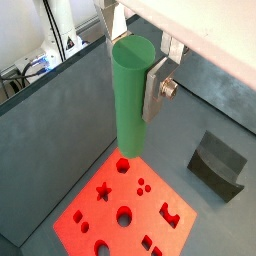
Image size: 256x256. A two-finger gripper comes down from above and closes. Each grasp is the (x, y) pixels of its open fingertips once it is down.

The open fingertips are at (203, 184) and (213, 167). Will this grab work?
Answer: Yes

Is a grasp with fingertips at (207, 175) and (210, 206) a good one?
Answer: No

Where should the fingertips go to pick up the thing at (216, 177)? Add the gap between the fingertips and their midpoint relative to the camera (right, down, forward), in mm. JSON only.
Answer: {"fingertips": [[212, 166], [216, 195]], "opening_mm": 62, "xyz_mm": [236, 101, 408]}

